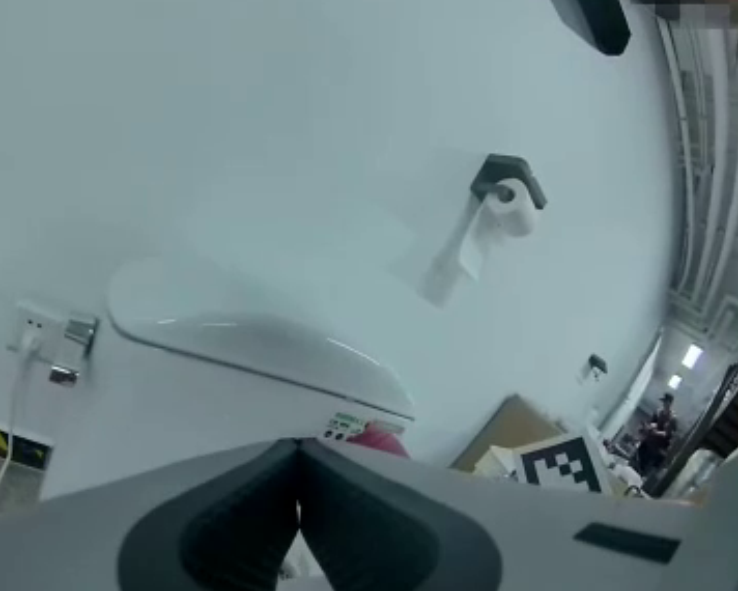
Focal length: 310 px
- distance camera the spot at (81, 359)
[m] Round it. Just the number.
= 0.16
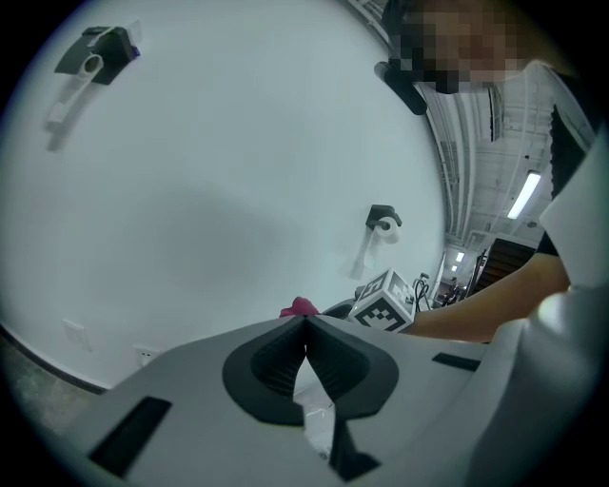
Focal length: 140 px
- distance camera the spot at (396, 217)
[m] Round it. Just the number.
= 0.56
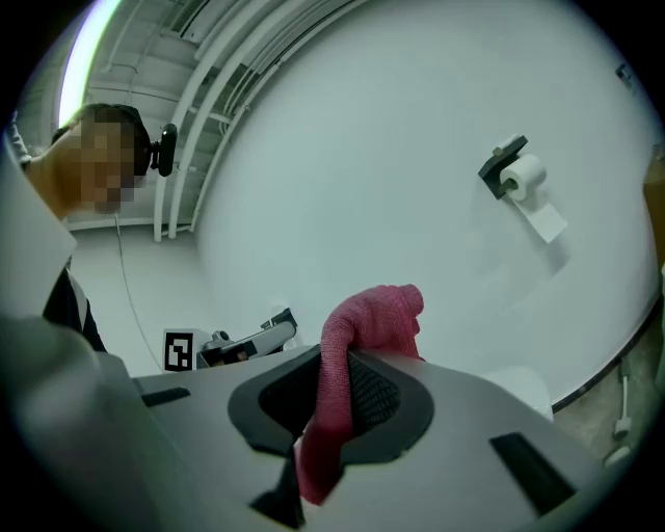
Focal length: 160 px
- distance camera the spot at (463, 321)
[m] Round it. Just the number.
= 0.40
